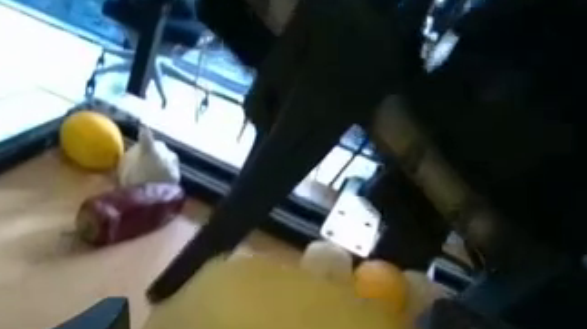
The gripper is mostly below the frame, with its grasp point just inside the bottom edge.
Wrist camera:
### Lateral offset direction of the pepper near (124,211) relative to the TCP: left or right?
left

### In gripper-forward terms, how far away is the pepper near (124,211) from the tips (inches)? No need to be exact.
14

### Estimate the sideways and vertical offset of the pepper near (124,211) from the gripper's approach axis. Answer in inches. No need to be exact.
left 4; down 4

